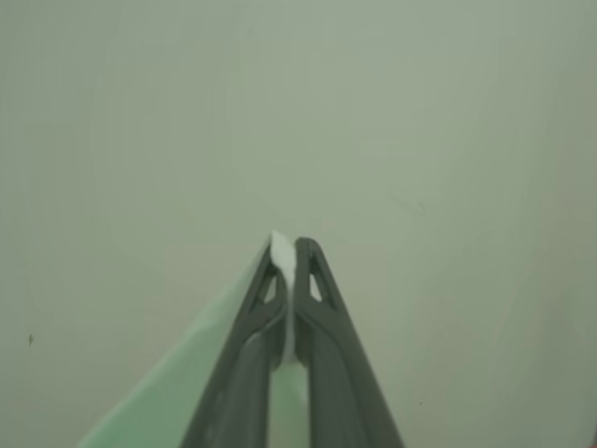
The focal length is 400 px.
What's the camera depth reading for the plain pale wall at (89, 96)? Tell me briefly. Maybe 0.34m.
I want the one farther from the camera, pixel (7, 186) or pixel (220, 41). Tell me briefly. Pixel (220, 41).
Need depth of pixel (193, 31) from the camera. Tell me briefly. I'd estimate 0.37m.
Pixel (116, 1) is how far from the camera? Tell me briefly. 0.34m, roughly.
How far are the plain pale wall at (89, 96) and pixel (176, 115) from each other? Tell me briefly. Close to 0.08m.
